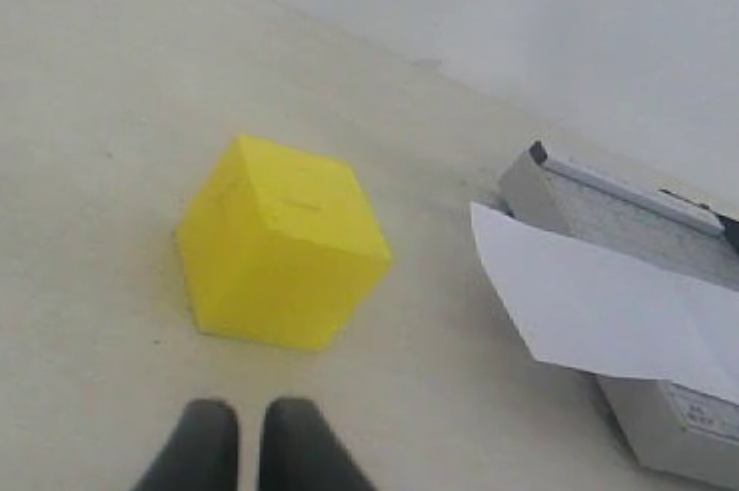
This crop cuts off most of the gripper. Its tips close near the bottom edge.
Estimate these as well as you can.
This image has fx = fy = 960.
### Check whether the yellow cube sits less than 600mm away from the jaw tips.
Yes

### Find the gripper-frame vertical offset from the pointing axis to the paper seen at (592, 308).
135mm down

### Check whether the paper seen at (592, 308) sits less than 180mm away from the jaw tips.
No

